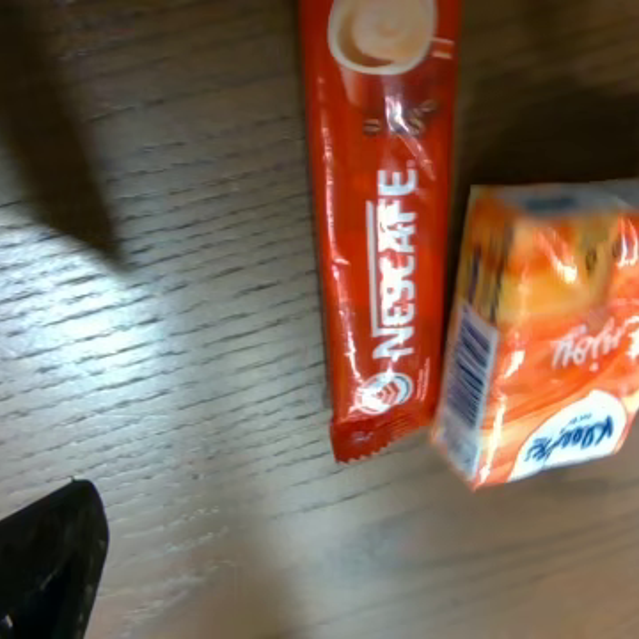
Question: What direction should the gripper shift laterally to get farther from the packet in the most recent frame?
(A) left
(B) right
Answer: A

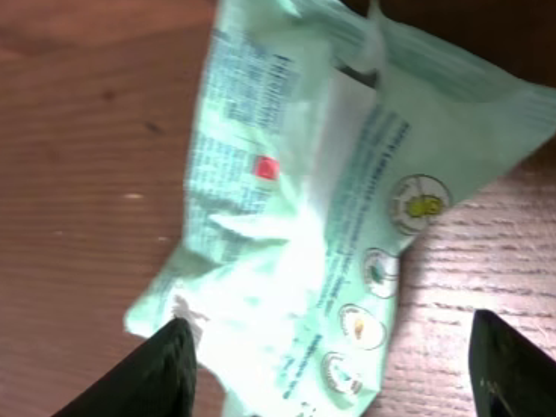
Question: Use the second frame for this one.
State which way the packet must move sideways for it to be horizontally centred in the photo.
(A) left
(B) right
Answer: A

